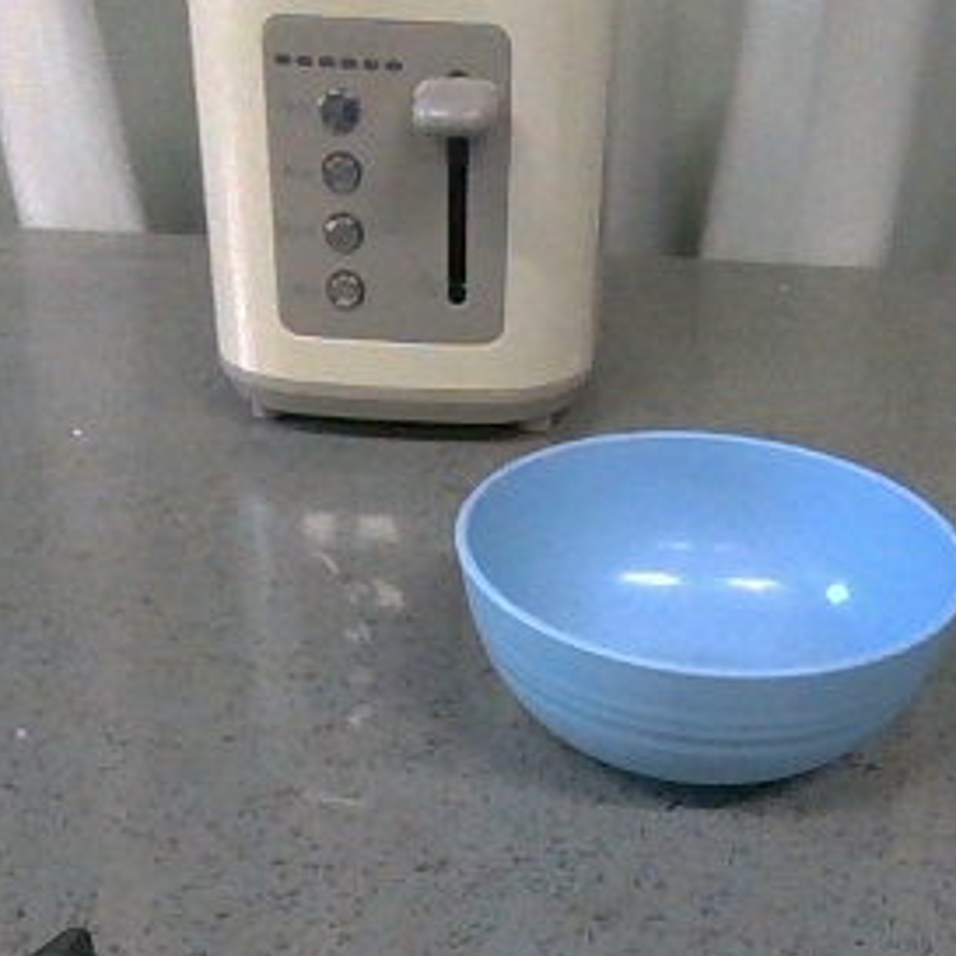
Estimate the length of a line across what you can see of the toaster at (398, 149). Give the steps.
Physical span ≈ 14.2 cm
Opposite edges: (202, 143), (601, 156)
Apparent span = √((601 - 202)² + (156 - 143)²) = 399 px
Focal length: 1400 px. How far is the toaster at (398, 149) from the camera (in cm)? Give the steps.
Distance = focal length · physical span / apparent span = 1400 · 14.2 / 399 = 49.8 cm
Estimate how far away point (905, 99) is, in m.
0.74
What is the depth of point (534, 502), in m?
0.41
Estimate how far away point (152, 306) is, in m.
0.69
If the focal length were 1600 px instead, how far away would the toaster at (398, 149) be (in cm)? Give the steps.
Distance = focal length · physical span / apparent span = 1600 · 14.2 / 399 = 56.9 cm
